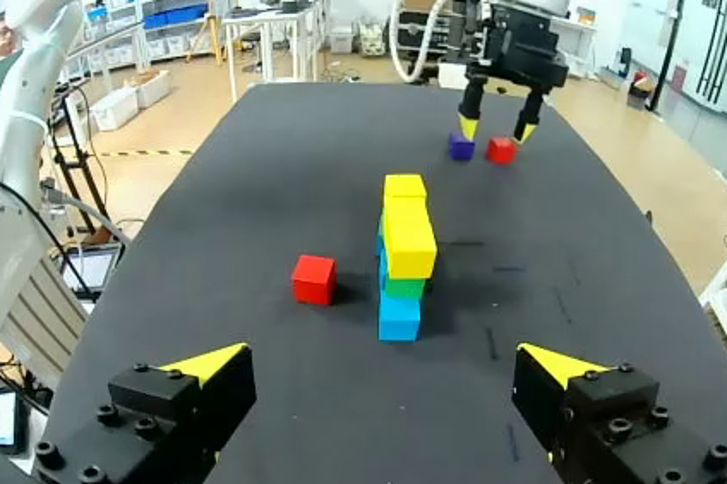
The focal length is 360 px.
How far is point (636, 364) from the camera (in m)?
0.268
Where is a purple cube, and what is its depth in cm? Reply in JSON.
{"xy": [460, 145], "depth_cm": 50.6}
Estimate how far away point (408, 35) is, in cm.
348.0
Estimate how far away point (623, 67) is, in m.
4.033
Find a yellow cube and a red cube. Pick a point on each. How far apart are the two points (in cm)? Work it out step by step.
Yellow cube: pixel (410, 235), depth ≈ 25.1 cm
Red cube: pixel (314, 273), depth ≈ 29.6 cm
Gap across the image ≈ 8.5 cm
Depth gap = 29.6 − 25.1 = 4.5 cm
Total distance = √(gap across the image² + depth gap²) = √(8.5² + 4.5²) = 9.6 cm
